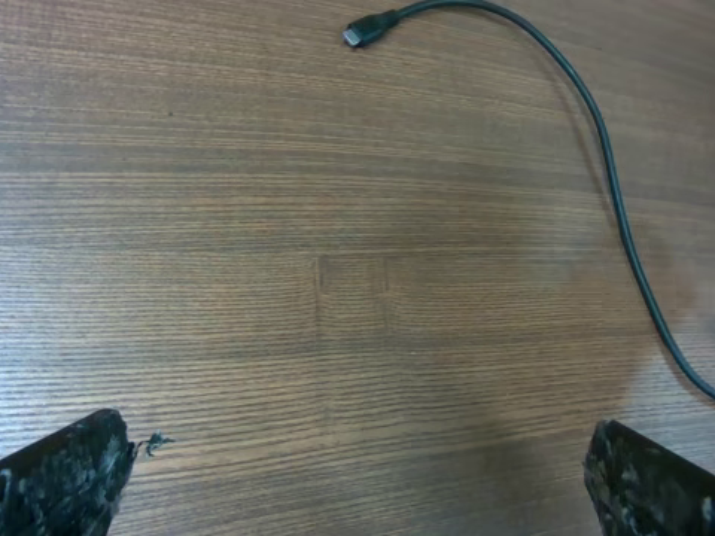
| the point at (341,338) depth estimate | 10 inches |
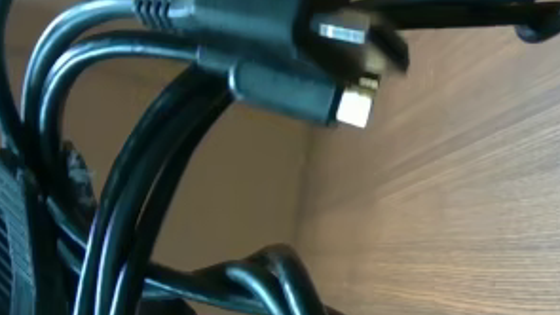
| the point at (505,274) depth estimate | 16 inches |
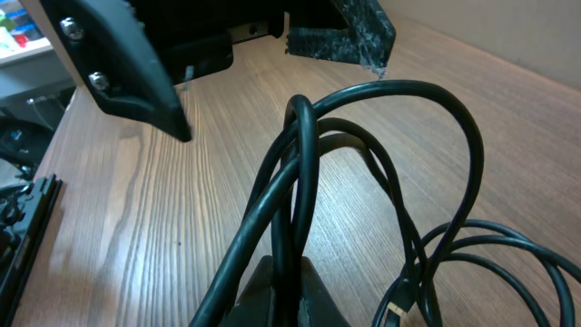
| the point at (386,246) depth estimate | 11 inches |
